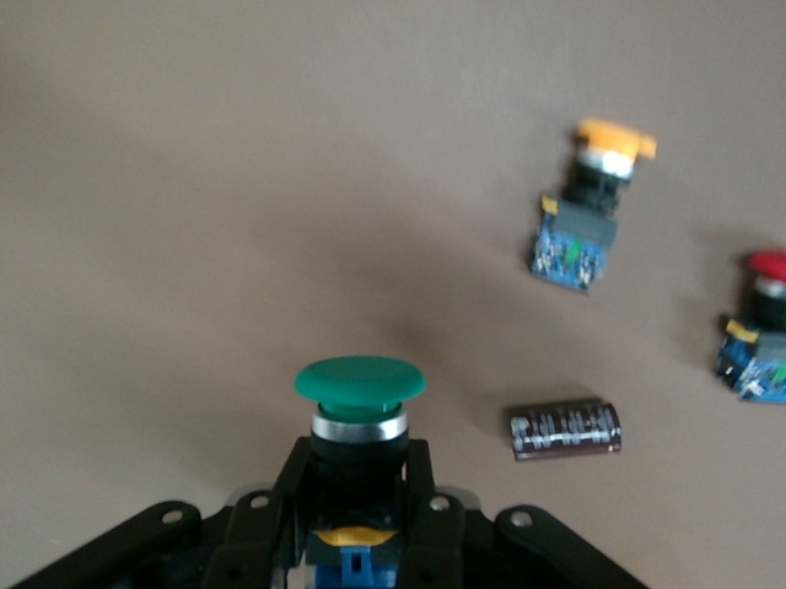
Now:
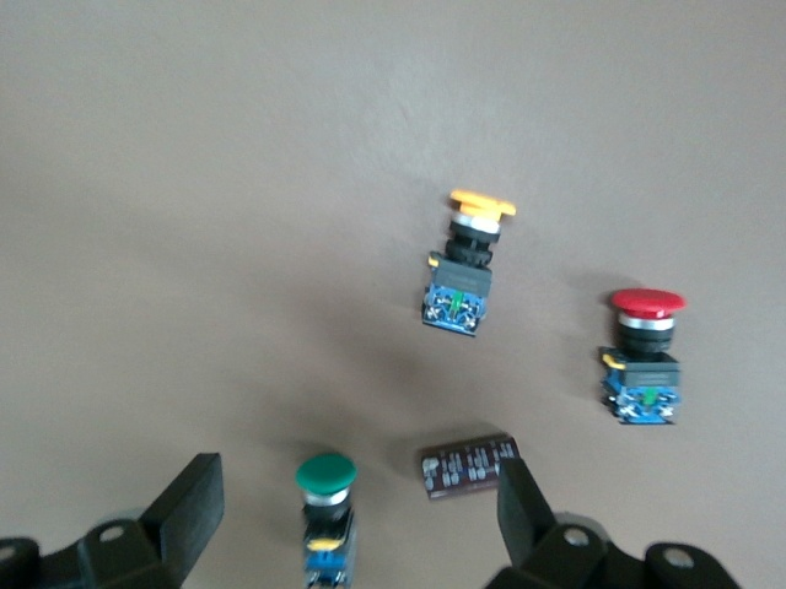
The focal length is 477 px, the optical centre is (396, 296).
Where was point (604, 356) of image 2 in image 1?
[730, 324]
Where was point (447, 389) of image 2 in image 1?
[543, 346]
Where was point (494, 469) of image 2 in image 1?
[590, 435]
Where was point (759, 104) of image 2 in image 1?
out of view
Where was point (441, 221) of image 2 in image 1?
[558, 158]
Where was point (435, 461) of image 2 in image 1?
[525, 422]
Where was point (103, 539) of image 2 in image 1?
on the gripper
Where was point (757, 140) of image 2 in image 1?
out of view
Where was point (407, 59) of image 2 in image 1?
out of view
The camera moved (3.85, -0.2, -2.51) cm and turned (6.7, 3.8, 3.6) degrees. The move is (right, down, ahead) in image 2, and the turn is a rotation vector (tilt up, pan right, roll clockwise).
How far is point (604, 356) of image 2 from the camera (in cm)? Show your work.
In image 1: (730, 324)
Lens distortion: small
Without the rotation = (730, 324) rotated by (-6.7, -3.8, -3.6) degrees = (691, 359)
Disparity in x = 691 - 604 = 87 px
Pixels from centre = 691 - 396 = 295 px
Depth = (focal length × move right - pixels from centre × move ahead) / disparity = (477 × 3.85 - 295 × (-2.51)) / 87 = (1836.45 - (-740.45)) / 87 = 2576.9 / 87 = 29.6 cm
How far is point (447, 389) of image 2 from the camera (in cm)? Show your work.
In image 1: (543, 346)
Lens distortion: small
Without the rotation = (543, 346) rotated by (-6.7, -3.8, -3.6) degrees = (516, 393)
Disparity in x = 516 - 447 = 69 px
Pixels from centre = 516 - 396 = 120 px
Depth = (focal length × move right - pixels from centre × move ahead) / disparity = (477 × 3.85 - 120 × (-2.51)) / 69 = (1836.45 - (-301.2)) / 69 = 2137.65 / 69 = 31.0 cm
